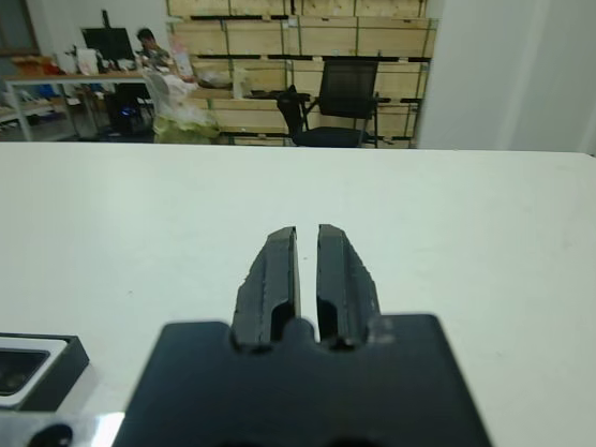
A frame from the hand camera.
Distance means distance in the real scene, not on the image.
Point [106, 168] and point [89, 189] sit about 0.093 m from each other.
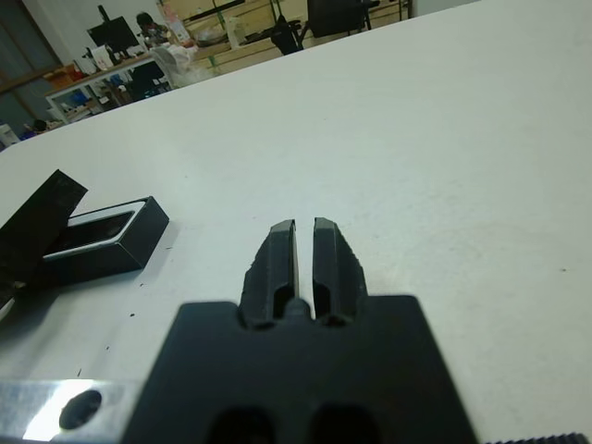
Point [153, 156] and point [100, 92] sit about 5.337 m from each other.
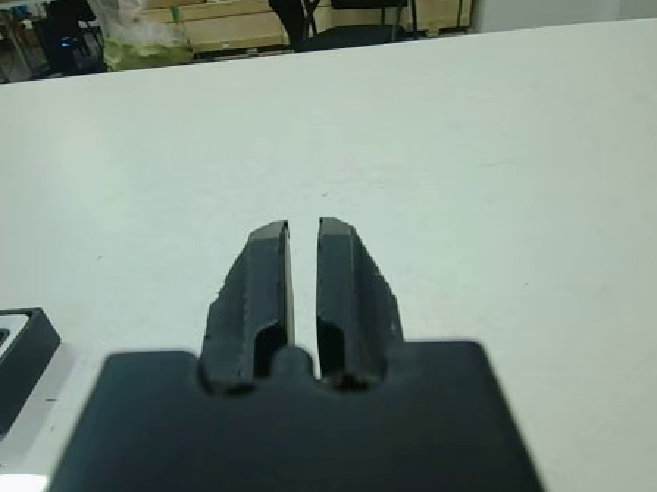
Point [235, 200] and point [279, 201] sit about 0.031 m from each other.
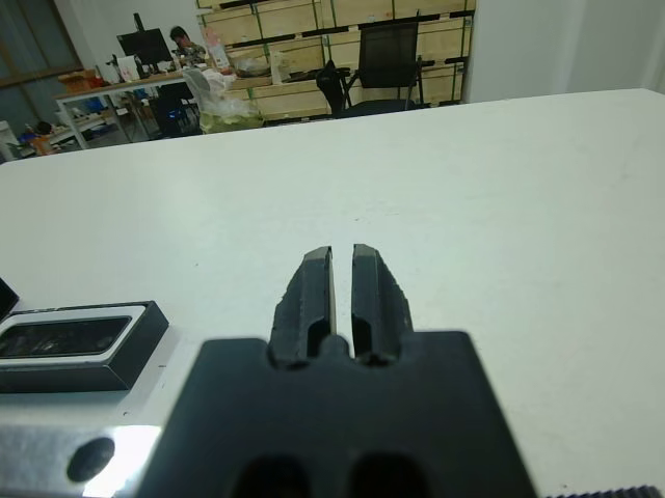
Point [238, 111] and point [128, 100] sit about 2.616 m from each other.
